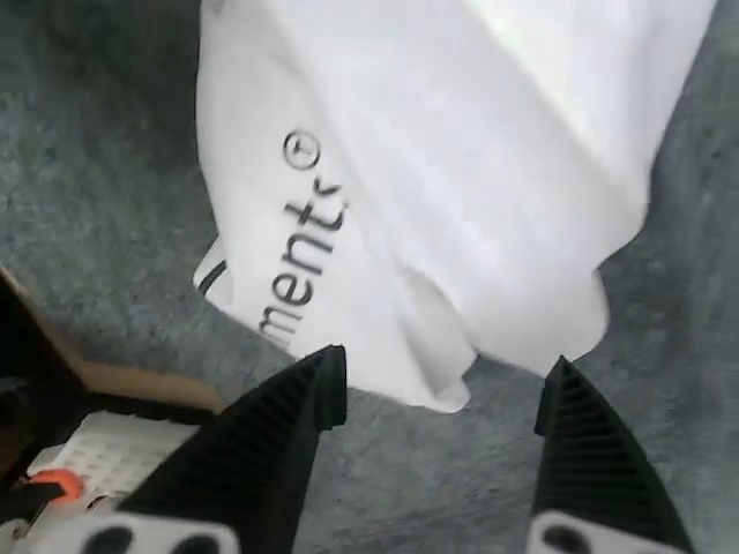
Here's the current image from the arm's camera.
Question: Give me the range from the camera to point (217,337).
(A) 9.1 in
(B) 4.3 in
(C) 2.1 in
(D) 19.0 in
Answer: (A) 9.1 in

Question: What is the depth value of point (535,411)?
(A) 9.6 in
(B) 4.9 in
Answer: (A) 9.6 in

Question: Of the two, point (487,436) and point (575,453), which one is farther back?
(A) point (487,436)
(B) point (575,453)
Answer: (A) point (487,436)

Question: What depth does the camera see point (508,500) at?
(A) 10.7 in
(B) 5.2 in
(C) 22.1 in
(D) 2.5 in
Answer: (A) 10.7 in

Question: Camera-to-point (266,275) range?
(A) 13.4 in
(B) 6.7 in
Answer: (B) 6.7 in

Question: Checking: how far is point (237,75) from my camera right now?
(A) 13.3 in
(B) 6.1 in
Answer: (B) 6.1 in

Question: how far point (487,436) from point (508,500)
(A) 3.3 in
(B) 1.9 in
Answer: (B) 1.9 in

